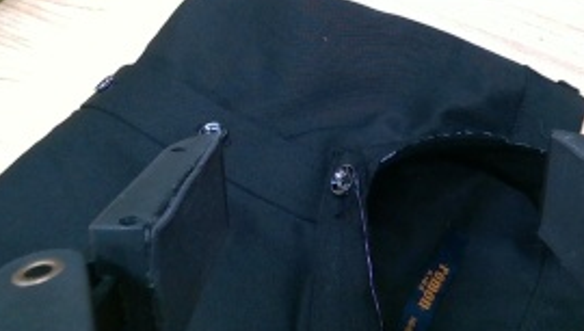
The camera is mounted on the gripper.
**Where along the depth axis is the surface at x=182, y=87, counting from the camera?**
20.8 centimetres

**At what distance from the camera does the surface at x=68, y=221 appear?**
19.0 centimetres

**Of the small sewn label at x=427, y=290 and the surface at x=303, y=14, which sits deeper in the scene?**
the surface at x=303, y=14

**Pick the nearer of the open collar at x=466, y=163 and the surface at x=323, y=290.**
the surface at x=323, y=290

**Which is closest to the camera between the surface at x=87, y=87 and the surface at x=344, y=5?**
the surface at x=344, y=5

